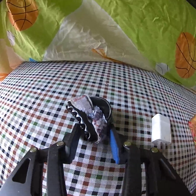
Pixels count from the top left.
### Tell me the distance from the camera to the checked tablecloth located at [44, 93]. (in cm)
16.1

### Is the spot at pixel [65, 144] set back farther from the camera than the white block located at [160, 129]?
no

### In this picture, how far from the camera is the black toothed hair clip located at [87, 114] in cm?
11.0

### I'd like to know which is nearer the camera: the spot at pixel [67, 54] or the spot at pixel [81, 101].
spot at pixel [81, 101]

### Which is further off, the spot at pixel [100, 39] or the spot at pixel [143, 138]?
spot at pixel [100, 39]

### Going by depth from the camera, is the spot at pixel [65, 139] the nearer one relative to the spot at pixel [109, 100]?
yes

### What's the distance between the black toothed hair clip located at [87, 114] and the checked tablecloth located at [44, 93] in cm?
11.1

